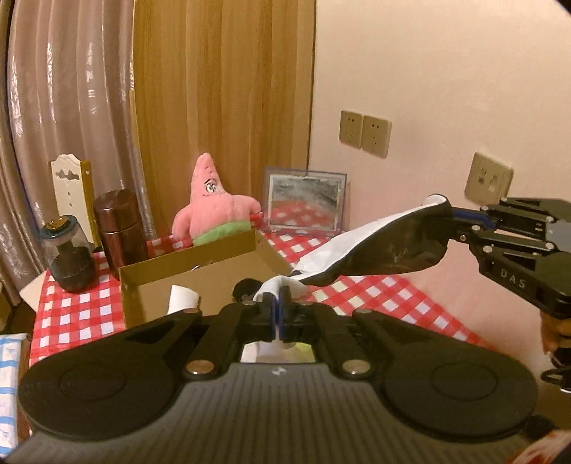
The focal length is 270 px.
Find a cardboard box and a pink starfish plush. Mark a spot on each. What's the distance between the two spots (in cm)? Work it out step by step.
Cardboard box: at (211, 268), depth ~ 60.0 cm
Pink starfish plush: at (213, 208), depth ~ 59.7 cm
Difference in the image plane ~ 13.8 cm
Depth difference = 60.0 - 59.7 = 0.3 cm
Total distance = sqrt(difference in the image plane**2 + depth difference**2) = sqrt(13.8**2 + 0.3**2) = 13.8 cm
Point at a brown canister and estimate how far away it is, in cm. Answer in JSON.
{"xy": [117, 216], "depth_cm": 48.0}
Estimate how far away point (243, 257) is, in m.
0.638
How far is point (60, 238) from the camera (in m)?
0.421
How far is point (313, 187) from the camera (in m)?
0.685
